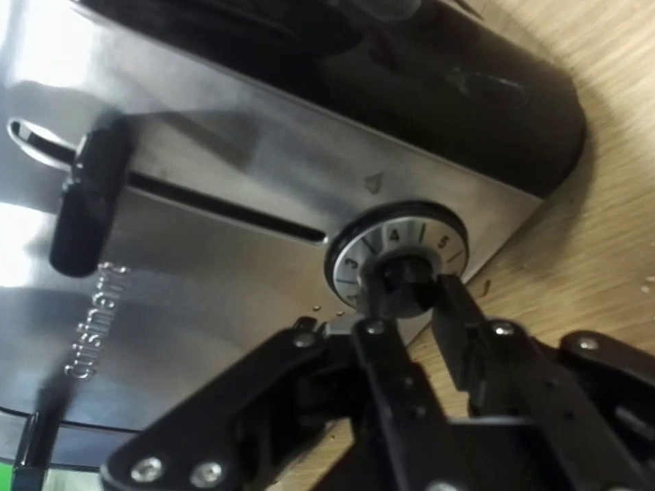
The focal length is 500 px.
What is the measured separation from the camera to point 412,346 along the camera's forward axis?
0.23m

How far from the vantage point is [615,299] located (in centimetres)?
15.2

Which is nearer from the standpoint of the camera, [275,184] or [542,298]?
[275,184]

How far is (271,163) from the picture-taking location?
0.14 meters

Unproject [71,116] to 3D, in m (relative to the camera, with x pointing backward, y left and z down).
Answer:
(-0.125, 0.064, -0.032)

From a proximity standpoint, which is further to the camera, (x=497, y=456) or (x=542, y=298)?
(x=542, y=298)

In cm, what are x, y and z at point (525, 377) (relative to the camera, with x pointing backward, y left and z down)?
(-10.1, -4.0, 2.6)

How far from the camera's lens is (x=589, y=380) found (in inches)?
4.62

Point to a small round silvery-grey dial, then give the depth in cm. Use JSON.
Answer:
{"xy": [401, 252], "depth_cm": 16.0}

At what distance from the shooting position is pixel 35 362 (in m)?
0.18

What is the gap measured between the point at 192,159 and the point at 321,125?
0.117 feet

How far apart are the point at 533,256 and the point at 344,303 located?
0.233ft

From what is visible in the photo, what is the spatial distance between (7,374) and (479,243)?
18.1 cm

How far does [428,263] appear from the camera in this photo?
0.16 meters

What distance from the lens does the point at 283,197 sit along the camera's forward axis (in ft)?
0.48

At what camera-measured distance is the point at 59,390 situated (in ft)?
0.64

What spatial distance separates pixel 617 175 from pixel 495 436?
0.358 ft

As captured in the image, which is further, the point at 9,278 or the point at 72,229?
the point at 9,278
